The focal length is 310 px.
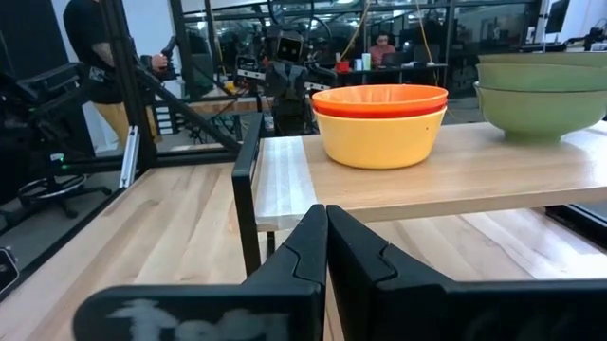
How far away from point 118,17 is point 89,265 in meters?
0.515

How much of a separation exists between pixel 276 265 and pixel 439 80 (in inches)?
179.86

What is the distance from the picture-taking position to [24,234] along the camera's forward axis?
218.5 cm

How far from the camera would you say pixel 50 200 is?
2.670m

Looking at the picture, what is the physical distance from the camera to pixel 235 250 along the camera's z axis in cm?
41.6

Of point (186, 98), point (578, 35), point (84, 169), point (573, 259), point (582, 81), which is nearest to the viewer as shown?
point (582, 81)

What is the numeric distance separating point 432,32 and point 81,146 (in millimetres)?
4187

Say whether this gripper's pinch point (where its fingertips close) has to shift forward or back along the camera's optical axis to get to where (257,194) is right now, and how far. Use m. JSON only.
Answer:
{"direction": "forward", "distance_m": 0.121}

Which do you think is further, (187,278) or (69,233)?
(69,233)

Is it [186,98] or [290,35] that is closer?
[290,35]

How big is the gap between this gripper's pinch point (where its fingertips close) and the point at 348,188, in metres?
0.126

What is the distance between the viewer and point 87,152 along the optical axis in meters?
0.800

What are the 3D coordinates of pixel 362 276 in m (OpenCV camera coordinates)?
(0.013, 0.023, 0.067)

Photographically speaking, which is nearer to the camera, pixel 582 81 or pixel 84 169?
pixel 582 81

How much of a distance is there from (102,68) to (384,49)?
3583 millimetres

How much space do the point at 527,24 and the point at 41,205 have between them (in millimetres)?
5472

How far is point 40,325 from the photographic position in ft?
1.022

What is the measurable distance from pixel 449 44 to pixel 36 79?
14.166 feet

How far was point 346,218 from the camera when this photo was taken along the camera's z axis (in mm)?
93

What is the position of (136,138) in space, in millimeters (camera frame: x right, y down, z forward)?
(-384, -75, 711)

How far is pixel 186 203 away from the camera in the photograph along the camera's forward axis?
0.562 metres

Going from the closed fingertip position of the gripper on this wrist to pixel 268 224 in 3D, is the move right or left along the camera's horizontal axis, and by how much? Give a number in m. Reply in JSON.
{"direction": "left", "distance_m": 0.032}

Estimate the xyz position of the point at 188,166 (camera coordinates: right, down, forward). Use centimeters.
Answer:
(-28.2, -1.2, 76.5)

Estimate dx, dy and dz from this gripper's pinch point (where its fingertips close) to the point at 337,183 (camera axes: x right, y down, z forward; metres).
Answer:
(0.017, -0.009, 0.135)

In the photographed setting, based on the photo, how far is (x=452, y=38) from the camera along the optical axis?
3906 mm

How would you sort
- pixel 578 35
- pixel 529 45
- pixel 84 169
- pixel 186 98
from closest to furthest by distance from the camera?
pixel 84 169 → pixel 186 98 → pixel 578 35 → pixel 529 45

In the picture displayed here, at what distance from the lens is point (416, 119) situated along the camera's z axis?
0.783 ft
